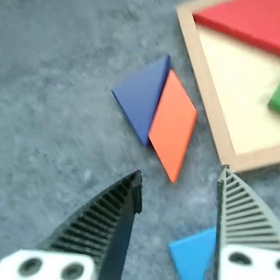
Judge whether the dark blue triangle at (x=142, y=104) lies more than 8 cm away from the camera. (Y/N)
Y
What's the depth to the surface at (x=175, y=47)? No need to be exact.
About 19 cm
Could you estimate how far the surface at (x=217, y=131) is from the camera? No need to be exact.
About 16 cm
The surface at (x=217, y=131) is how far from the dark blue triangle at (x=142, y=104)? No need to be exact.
About 5 cm
